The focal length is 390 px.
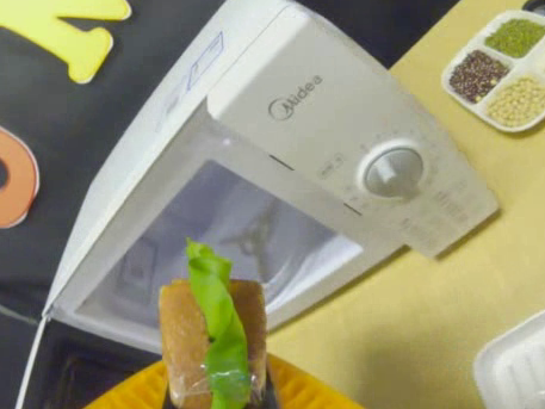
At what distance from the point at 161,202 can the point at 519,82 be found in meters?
0.345

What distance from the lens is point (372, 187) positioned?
0.238m

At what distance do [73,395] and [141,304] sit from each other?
148 mm

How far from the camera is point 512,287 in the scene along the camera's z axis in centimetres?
24.2

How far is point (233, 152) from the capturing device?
0.236 meters

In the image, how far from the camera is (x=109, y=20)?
0.531 meters

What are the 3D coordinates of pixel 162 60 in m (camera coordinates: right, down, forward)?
(-0.178, -0.280, 0.590)

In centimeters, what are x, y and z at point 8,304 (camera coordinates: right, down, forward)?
(-77.9, 34.8, 91.5)

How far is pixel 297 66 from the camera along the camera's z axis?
17.7 centimetres

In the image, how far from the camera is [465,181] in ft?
0.810

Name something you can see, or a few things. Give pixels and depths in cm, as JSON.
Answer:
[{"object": "sandwich", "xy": [212, 342], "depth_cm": 11.1}]

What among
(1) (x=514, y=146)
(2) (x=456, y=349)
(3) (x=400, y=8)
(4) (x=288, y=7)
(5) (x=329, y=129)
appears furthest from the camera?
(3) (x=400, y=8)

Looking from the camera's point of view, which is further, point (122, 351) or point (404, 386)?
point (122, 351)

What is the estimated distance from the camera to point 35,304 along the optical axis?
37.06 inches

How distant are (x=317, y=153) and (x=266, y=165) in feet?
0.138

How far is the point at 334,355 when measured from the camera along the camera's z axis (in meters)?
0.340

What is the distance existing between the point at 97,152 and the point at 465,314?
2.242 feet

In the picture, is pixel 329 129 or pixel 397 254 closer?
pixel 329 129
